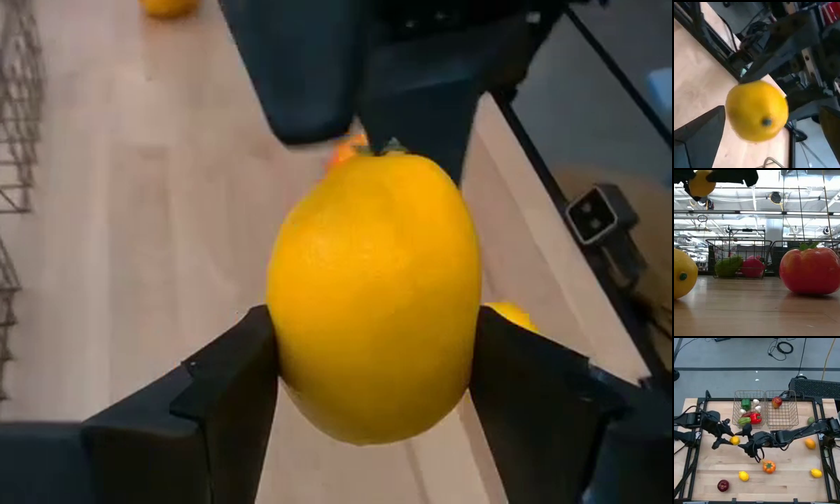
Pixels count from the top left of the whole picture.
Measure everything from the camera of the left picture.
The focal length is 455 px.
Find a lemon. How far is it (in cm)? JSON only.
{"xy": [372, 297], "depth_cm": 8.5}
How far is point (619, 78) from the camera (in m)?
1.959
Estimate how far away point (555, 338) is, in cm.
38.2
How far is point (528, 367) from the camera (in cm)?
7.7
